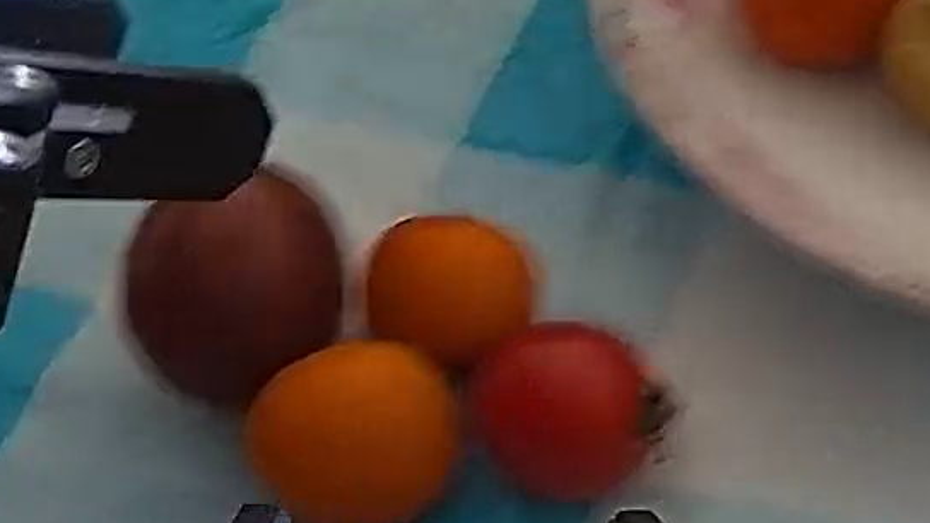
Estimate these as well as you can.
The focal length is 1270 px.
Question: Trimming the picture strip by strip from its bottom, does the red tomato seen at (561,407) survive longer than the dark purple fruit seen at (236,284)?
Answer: No

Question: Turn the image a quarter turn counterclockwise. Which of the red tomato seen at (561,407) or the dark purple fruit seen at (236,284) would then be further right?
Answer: The red tomato

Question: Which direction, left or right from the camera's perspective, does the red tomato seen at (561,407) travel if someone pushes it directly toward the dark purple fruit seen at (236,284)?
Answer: Left

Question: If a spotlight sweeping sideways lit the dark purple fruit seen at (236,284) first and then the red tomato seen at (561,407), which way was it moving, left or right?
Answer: Right

